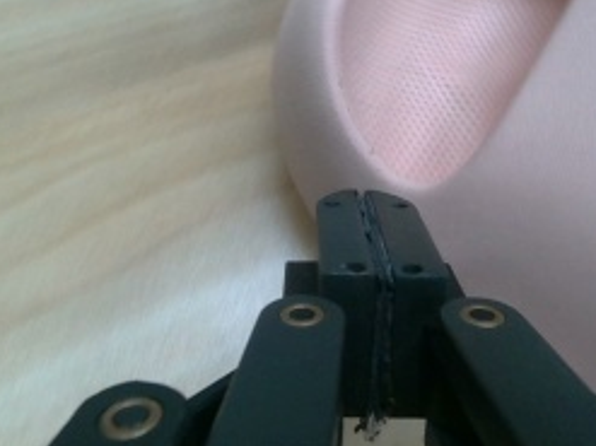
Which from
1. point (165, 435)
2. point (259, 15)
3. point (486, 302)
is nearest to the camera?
point (165, 435)

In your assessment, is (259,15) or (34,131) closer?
(34,131)

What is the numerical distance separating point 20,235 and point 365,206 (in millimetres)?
84

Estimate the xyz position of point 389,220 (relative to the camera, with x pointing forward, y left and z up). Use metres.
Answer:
(0.102, -0.018, 0.000)

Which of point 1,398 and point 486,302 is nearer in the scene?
point 486,302

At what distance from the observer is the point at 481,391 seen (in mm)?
61

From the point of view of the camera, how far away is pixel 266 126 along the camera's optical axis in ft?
0.48

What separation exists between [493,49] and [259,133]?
0.251ft

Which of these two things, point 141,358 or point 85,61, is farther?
point 85,61

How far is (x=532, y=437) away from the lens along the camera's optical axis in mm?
53

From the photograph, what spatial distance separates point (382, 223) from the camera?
0.331 feet

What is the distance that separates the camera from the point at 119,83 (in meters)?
0.15

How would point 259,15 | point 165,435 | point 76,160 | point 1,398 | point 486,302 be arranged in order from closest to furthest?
point 165,435 → point 486,302 → point 1,398 → point 76,160 → point 259,15

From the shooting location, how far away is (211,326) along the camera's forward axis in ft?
0.41

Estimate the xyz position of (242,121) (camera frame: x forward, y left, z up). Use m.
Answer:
(0.147, 0.015, 0.028)

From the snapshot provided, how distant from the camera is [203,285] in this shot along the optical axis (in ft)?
0.42

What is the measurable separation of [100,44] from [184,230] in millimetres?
64

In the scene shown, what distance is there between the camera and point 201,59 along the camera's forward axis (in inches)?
6.12

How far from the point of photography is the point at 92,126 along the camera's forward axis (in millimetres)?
144

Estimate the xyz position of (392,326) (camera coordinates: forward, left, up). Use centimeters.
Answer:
(8.4, -1.5, -1.7)

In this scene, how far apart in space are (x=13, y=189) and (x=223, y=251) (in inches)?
2.18

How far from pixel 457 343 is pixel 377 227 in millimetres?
35
